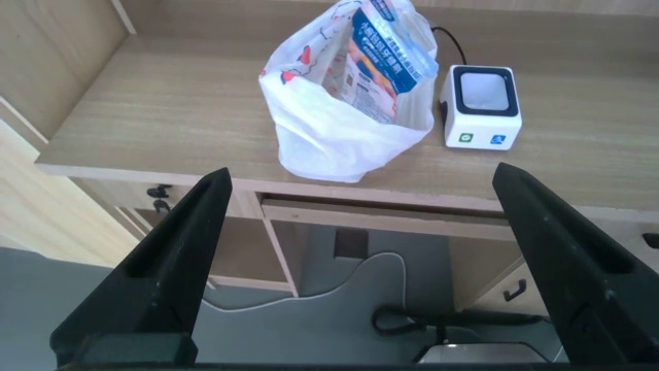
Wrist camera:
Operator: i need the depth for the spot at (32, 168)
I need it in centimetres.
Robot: Around 60.0 centimetres
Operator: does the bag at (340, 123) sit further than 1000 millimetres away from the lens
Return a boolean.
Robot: False
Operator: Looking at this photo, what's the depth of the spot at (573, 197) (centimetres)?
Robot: Around 46.2 centimetres
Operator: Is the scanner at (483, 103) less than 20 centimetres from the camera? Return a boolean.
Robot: False
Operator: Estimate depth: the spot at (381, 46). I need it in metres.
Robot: Around 0.416 metres
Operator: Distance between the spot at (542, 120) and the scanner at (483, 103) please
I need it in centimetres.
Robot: Around 13.7 centimetres
